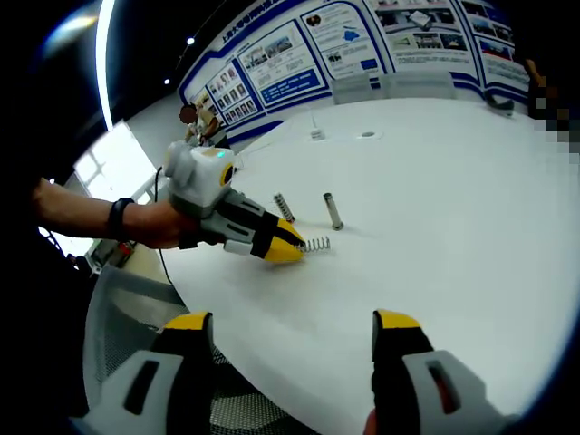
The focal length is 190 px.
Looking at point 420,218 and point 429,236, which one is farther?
point 420,218

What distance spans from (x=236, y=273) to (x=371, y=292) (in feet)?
0.658

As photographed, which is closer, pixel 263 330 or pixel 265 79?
pixel 263 330

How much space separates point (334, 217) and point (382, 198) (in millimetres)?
93

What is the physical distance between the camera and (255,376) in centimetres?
15.5

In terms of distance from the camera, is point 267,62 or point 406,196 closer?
point 406,196

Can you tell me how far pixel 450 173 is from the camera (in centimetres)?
24.4

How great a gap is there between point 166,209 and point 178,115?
16.583ft

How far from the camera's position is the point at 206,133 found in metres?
2.096

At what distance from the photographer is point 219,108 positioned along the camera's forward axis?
10.042 feet

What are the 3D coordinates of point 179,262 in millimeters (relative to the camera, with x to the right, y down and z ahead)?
(-266, 89, 385)

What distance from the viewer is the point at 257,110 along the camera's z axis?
2690 mm

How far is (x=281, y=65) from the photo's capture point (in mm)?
1862

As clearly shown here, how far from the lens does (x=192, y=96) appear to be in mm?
3128

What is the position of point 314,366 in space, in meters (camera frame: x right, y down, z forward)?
(0.020, 0.137, 0.146)

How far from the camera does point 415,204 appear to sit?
0.238 meters

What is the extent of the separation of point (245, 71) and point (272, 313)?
3203 millimetres

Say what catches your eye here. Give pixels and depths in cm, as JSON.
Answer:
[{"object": "small steel spring", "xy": [315, 244], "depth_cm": 26.4}, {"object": "bare metal pin", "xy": [333, 209], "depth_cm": 24.8}]
